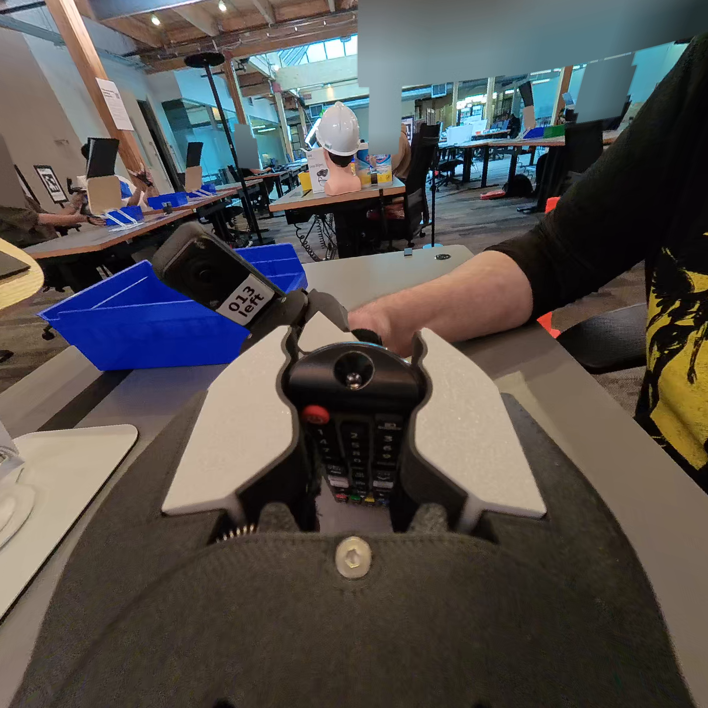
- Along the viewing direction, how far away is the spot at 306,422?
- 0.10 meters.
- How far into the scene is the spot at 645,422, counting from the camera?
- 0.29 meters.
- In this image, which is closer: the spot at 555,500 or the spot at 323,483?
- The spot at 555,500.
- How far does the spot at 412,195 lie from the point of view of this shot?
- 2.07 meters.
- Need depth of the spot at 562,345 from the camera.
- 0.35 meters.
